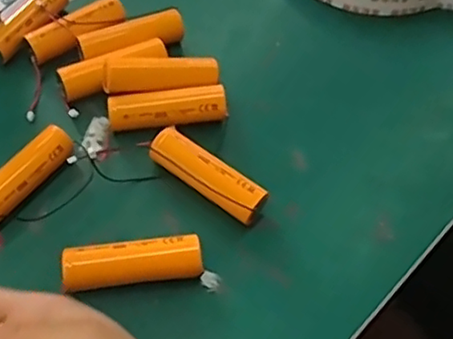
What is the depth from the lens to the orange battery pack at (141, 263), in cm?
33.0
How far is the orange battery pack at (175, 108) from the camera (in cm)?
38.7
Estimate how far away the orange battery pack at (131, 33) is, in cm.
41.7
